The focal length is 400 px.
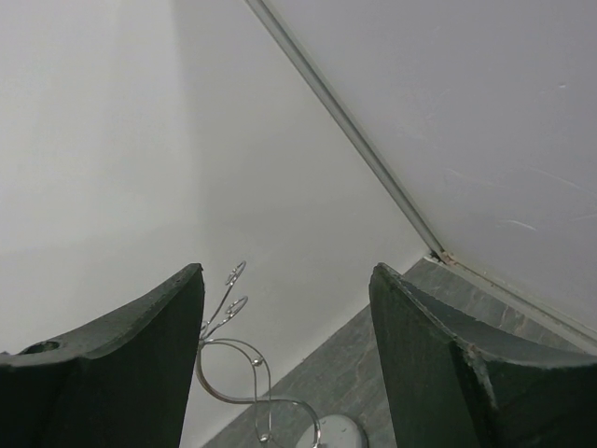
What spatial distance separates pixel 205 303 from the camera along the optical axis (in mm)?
870

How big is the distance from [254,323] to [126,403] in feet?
2.78

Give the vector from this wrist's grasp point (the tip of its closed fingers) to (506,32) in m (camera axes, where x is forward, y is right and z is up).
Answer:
(0.171, 0.169, 0.169)

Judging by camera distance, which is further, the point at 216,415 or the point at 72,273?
the point at 216,415

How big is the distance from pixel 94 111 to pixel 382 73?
0.53m

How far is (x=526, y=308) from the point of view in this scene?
63.3cm

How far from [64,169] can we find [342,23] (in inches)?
22.48

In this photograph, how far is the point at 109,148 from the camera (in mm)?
763

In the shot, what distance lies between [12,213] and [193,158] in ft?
1.17

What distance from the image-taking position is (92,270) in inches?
31.80

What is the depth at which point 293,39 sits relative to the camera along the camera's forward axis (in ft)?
2.48

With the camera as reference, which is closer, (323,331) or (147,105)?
(147,105)

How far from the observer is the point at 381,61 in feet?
1.75

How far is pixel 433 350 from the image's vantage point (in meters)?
0.08

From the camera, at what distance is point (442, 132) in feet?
1.75

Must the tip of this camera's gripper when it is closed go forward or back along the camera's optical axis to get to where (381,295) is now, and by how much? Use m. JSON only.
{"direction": "back", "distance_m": 0.020}

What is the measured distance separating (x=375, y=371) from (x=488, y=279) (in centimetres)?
27.0

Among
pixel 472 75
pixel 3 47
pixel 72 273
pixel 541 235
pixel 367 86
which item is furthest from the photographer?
pixel 72 273

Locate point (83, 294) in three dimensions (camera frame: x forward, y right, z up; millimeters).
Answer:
(815, -441, -144)

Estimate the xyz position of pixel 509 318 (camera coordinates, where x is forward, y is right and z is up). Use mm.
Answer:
(637, 332, -149)

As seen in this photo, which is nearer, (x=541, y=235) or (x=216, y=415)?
(x=541, y=235)

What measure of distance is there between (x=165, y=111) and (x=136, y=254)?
29.3cm

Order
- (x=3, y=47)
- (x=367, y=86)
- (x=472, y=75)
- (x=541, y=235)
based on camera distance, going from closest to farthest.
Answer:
(x=472, y=75), (x=541, y=235), (x=367, y=86), (x=3, y=47)

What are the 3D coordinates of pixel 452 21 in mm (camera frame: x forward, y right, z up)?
(361, 138, 181)

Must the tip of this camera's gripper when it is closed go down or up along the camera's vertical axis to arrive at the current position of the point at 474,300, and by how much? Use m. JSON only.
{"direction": "down", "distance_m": 0.117}

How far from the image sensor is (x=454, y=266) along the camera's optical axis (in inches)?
32.95

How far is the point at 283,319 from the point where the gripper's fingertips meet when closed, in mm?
789
